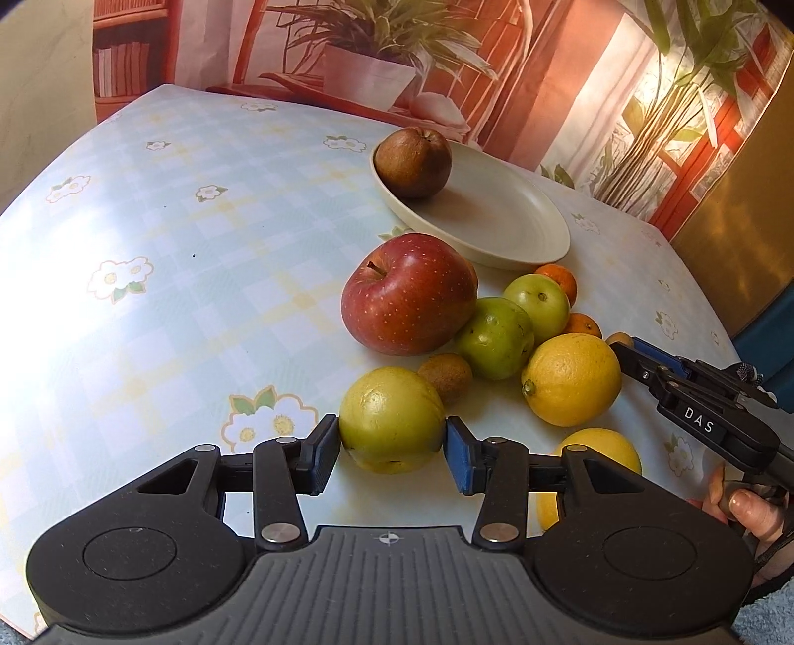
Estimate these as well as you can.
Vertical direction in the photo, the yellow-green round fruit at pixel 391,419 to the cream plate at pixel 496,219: up.
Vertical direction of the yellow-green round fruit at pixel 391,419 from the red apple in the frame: down
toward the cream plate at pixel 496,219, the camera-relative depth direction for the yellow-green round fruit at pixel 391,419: farther
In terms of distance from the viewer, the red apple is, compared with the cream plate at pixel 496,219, closer.
